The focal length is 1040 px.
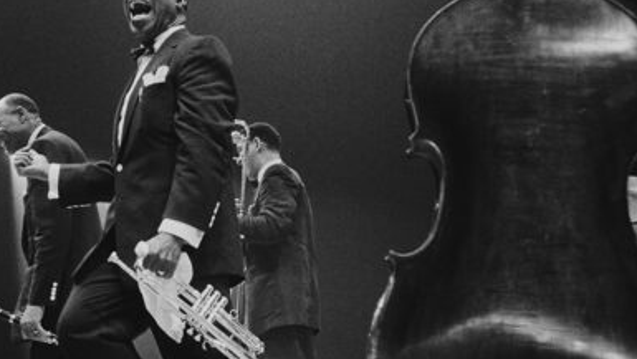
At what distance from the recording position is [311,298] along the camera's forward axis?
4608mm

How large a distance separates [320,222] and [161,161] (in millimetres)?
3439

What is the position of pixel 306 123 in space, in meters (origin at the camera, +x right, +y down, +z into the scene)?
(-0.07, -0.34, 6.19)

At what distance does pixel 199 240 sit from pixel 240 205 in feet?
8.64

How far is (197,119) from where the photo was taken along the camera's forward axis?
2.80m

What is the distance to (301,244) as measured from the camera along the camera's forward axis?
184 inches

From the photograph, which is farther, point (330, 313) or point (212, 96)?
point (330, 313)

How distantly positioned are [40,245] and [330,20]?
2.56 metres

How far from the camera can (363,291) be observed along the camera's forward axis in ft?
20.6

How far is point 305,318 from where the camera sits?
452 cm

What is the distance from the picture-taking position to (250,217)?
14.6 ft

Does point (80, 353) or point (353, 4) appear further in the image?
point (353, 4)

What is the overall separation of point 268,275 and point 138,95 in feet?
5.96

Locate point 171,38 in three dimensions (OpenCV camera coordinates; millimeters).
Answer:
(-431, -412, 3010)

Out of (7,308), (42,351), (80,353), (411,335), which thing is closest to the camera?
(411,335)

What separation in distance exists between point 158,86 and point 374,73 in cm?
345

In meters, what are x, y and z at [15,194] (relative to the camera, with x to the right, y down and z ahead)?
(-1.77, 0.09, 5.96)

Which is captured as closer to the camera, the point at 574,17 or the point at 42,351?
the point at 574,17

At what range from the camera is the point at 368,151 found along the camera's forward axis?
6214 millimetres

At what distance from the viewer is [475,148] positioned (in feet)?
5.66

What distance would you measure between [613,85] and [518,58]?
16cm

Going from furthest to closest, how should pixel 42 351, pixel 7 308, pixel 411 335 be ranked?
pixel 7 308 → pixel 42 351 → pixel 411 335

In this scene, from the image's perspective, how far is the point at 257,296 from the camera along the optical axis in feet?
15.1
